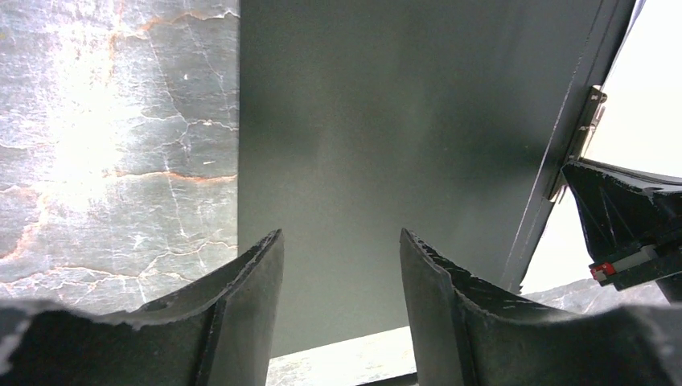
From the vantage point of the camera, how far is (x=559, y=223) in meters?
0.330

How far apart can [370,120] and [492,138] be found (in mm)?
102

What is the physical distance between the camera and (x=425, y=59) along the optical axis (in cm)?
19.7

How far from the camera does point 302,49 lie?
16.7 cm

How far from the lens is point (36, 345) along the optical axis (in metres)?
0.034

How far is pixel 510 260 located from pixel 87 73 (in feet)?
1.087

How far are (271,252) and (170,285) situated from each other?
10.4cm

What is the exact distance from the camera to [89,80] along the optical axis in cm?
13.8

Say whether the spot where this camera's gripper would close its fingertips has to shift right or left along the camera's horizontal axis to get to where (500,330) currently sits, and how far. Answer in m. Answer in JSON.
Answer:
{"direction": "right", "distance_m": 0.026}

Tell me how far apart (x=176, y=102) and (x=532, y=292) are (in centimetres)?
37.1

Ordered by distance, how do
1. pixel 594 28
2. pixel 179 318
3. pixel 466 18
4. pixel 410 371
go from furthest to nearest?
pixel 410 371 → pixel 594 28 → pixel 466 18 → pixel 179 318

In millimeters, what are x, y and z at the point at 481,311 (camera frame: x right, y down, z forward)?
(25, 22, 65)

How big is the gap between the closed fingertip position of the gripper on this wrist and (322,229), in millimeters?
69

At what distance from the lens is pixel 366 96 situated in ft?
0.628

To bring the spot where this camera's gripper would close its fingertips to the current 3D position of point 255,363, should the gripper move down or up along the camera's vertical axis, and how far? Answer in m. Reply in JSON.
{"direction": "down", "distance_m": 0.031}

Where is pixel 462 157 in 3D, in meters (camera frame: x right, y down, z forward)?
(0.080, -0.026, 0.241)

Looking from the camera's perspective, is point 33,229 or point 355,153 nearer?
point 33,229

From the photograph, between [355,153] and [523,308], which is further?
[355,153]

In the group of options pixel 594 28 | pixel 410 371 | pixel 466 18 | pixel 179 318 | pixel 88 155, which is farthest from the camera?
pixel 410 371

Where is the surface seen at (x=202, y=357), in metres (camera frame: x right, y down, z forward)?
(-0.027, 0.030, 0.064)

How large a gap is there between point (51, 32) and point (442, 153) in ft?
0.670

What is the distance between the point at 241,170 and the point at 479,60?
0.157 m

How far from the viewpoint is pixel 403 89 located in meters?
0.199

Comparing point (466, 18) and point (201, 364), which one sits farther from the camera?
point (466, 18)

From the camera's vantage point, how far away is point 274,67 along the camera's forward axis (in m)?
0.165

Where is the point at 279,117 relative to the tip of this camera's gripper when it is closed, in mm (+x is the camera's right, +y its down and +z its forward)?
(-32, -57, 27)

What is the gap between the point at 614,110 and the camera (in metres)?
0.292
